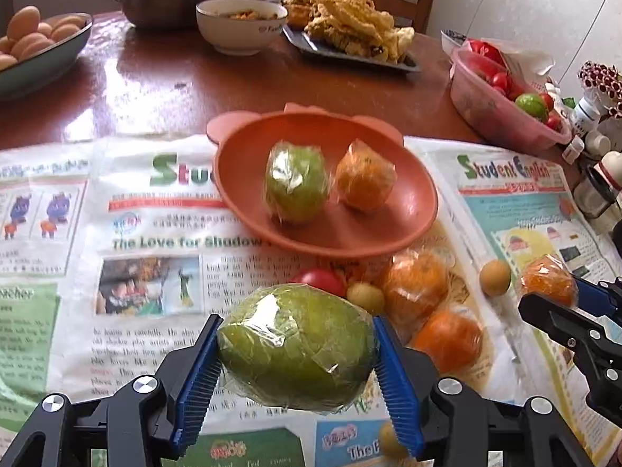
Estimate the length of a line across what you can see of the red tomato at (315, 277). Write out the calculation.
True size ≈ 2.5 cm
Edges: (299, 273), (345, 286)
Size in the image = √((345 - 299)² + (286 - 273)²) = 48 px
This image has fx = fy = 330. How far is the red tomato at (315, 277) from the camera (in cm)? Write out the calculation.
Depth = focal length × true size / size in the image = 330 × 2.5 / 48 = 17.2 cm
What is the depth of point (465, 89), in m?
0.34
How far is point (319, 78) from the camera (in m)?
0.34
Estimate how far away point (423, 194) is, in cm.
22.3
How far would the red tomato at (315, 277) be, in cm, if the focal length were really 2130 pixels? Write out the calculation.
Depth = focal length × true size / size in the image = 2130 × 2.5 / 48 = 110.9 cm
